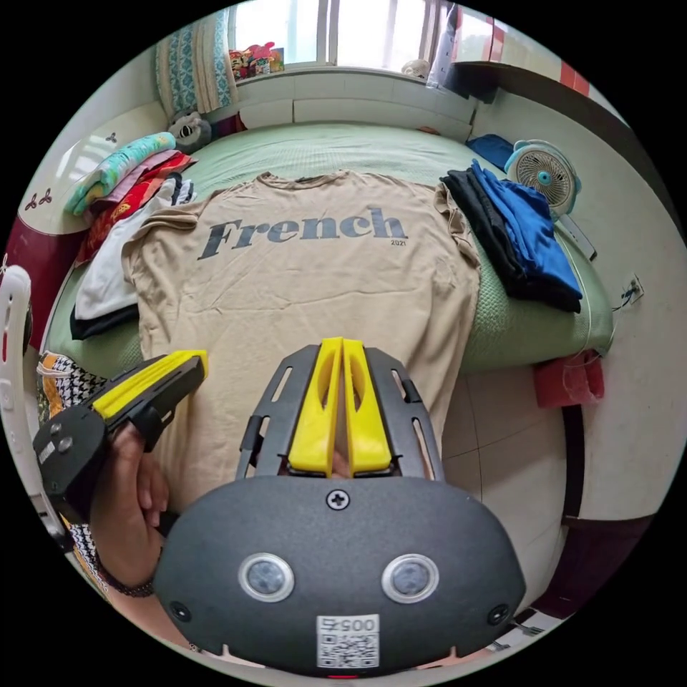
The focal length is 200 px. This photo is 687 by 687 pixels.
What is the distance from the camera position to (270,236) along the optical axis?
0.937 feet

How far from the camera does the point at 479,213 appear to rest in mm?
256

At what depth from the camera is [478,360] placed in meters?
0.28

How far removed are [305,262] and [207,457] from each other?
27.2 centimetres

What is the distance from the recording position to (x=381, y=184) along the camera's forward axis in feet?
1.17

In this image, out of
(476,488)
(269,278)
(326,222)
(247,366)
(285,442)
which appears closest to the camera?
(285,442)

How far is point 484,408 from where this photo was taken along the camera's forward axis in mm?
637

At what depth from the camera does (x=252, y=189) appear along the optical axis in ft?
1.13

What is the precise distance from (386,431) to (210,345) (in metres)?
0.24

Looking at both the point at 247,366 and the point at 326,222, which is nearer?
the point at 247,366

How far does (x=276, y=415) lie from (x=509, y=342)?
35.8 centimetres

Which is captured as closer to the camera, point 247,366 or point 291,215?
point 247,366

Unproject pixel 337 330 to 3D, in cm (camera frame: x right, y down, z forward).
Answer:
(-0.9, -1.9, 22.5)

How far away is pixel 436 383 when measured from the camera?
21.0 cm

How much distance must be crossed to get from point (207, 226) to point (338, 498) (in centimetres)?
46.3

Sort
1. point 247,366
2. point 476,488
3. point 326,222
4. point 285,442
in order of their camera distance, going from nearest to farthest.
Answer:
point 285,442 < point 247,366 < point 326,222 < point 476,488

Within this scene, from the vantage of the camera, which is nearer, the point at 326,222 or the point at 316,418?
the point at 316,418

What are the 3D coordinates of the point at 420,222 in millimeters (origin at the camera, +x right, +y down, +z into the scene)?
(135, -224, 305)

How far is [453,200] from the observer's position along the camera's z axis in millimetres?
332

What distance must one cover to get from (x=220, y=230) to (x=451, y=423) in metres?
0.84

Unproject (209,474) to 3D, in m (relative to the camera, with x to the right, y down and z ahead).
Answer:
(-0.148, 0.138, 0.160)

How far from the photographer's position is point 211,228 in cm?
29.4

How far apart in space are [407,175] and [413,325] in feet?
1.49
